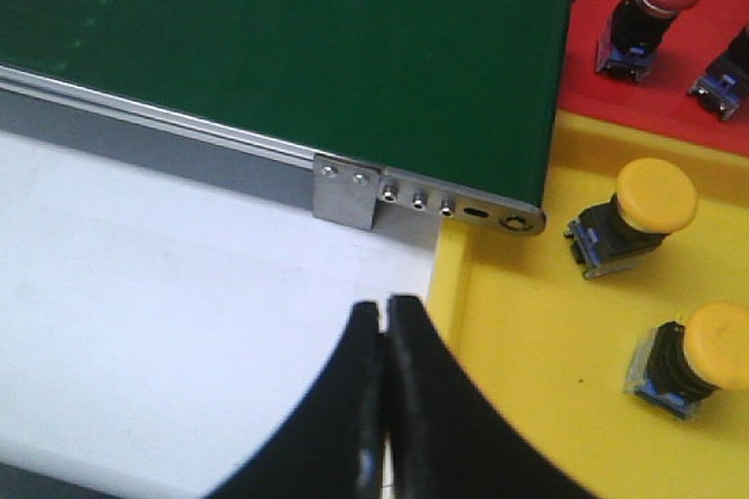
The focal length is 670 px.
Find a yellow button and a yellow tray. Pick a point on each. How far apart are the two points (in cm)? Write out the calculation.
Yellow button: pixel (729, 347), depth ≈ 27.7 cm
Yellow tray: pixel (544, 339), depth ≈ 34.6 cm
Gap across the image ≈ 6.1 cm
Depth gap = 34.6 − 27.7 = 6.9 cm
Distance = √(gap across the image² + depth gap²) = √(6.1² + 6.9²) = 9.2 cm
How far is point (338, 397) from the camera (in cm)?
8.3
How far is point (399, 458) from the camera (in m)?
0.084
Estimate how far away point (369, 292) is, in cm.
35.4
